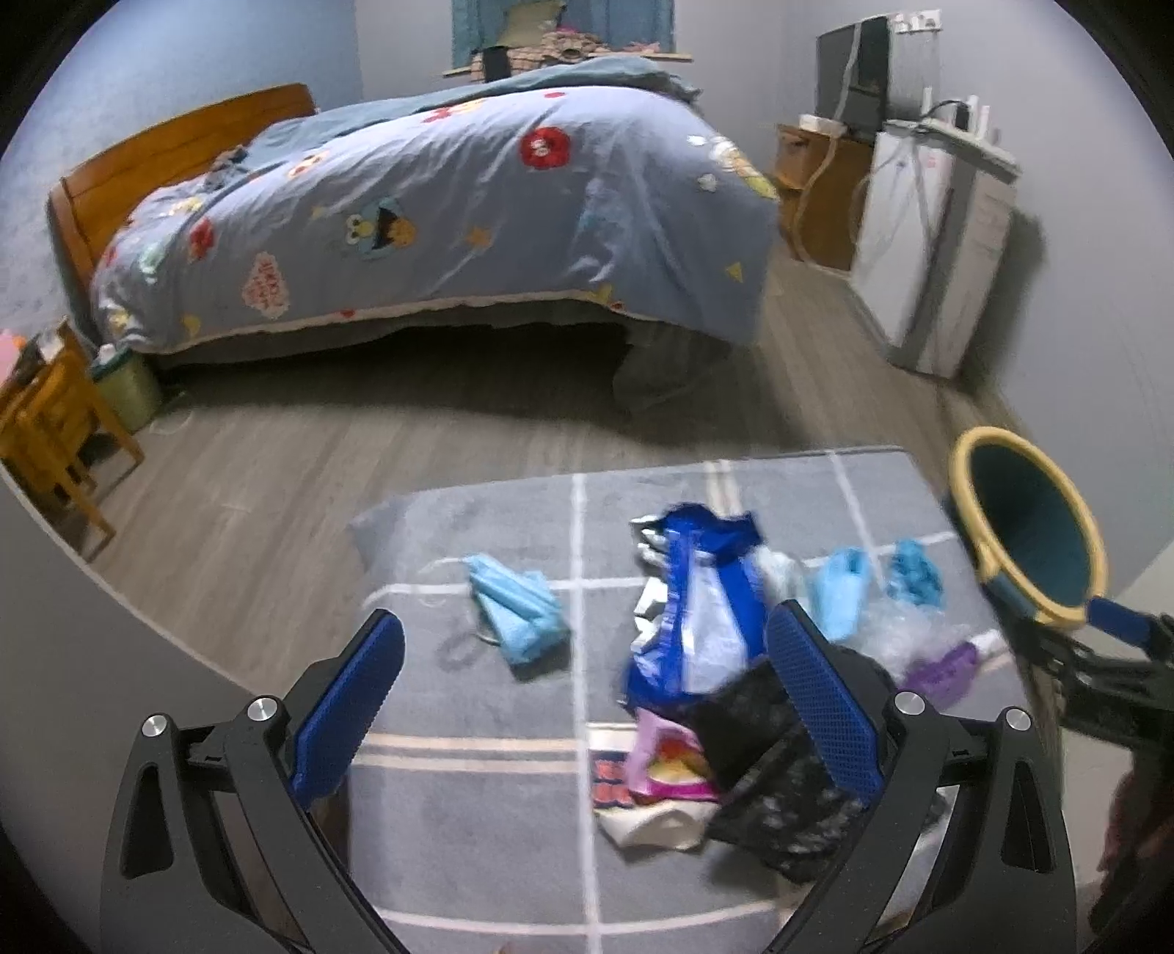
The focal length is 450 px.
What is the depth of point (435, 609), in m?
0.31
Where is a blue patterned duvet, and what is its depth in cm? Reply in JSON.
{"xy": [609, 197], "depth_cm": 55.2}
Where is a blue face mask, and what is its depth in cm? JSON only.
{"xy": [523, 614], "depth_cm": 28.3}
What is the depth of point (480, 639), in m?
0.30
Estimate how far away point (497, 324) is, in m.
0.77
